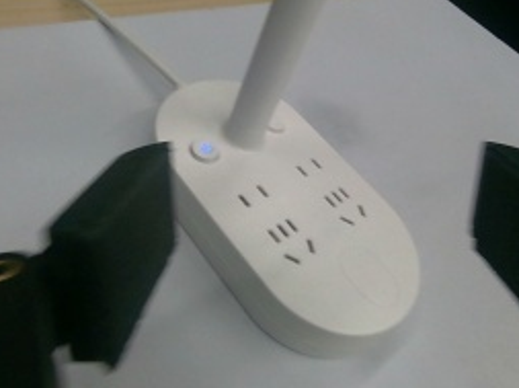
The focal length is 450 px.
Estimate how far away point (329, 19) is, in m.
0.467
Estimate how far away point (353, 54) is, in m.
0.435
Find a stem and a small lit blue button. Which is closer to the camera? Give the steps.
Stem: at (282, 50), depth: about 20.7 cm
Small lit blue button: at (204, 148), depth: about 23.8 cm
Compare the depths: 20.7 < 23.8
Closer to the camera: stem
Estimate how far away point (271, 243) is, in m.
0.215
